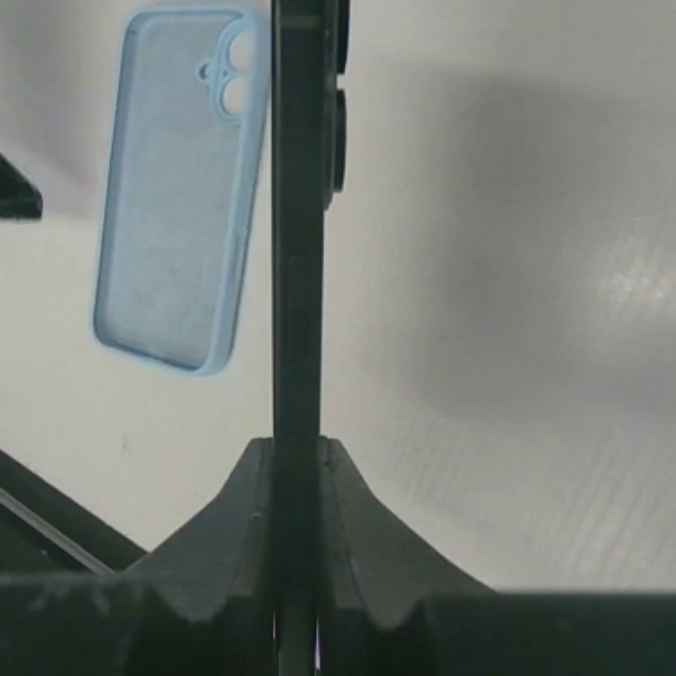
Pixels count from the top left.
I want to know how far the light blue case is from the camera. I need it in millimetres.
302
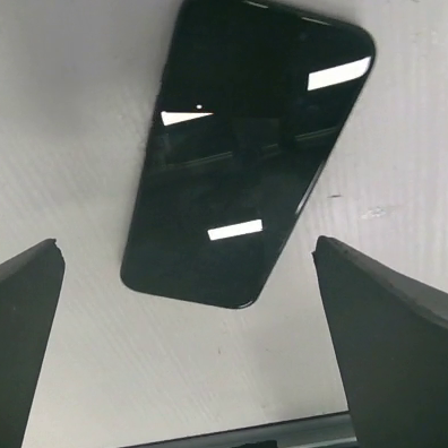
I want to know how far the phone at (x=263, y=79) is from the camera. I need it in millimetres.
160
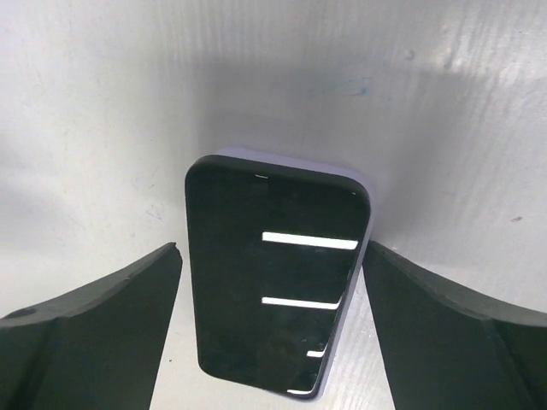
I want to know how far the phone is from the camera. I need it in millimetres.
136
